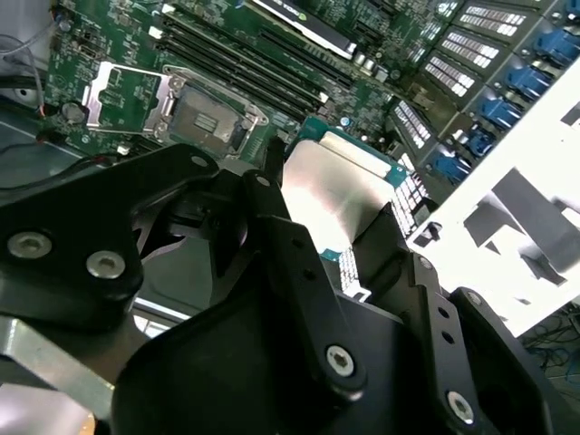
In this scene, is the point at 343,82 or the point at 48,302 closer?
the point at 48,302

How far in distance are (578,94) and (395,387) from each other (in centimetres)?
17.8

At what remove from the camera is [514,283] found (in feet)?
1.54

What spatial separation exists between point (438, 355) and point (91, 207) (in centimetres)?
8.3

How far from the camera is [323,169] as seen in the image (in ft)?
0.48

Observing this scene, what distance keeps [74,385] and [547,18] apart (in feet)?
0.84

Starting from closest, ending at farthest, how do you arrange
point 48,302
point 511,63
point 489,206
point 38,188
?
point 48,302 < point 511,63 < point 38,188 < point 489,206

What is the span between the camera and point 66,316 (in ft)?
0.20

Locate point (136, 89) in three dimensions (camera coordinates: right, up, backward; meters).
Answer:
(-0.137, 0.113, -0.322)

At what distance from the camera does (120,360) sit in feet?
0.21

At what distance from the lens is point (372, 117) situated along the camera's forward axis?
332mm

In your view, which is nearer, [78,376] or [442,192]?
[78,376]

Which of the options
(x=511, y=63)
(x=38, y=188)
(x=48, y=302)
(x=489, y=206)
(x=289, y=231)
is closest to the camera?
(x=48, y=302)

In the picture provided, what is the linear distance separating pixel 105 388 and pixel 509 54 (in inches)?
9.51

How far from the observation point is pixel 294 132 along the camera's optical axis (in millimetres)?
341

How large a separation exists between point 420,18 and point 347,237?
0.754ft

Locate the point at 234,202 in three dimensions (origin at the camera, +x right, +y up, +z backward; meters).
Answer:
(-0.017, 0.004, -0.111)

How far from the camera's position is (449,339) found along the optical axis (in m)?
0.09

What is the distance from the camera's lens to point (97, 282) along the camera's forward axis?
0.06 meters

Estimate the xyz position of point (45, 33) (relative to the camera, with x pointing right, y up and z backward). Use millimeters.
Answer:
(-204, 152, -298)

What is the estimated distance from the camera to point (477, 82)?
0.22m

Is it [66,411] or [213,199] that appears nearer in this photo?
[213,199]

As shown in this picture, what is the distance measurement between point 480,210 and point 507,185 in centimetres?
4.0
